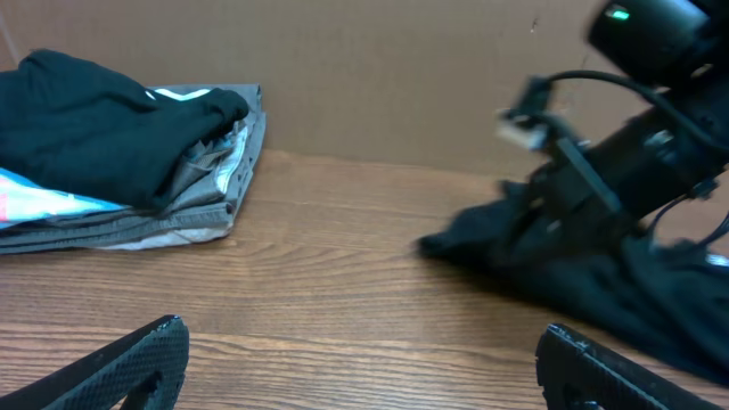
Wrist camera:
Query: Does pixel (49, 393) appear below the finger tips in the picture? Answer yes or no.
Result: yes
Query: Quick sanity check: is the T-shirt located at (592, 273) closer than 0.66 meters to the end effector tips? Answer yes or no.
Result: yes
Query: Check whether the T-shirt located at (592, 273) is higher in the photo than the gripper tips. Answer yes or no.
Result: yes
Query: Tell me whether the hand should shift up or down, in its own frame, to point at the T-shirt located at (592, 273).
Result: down
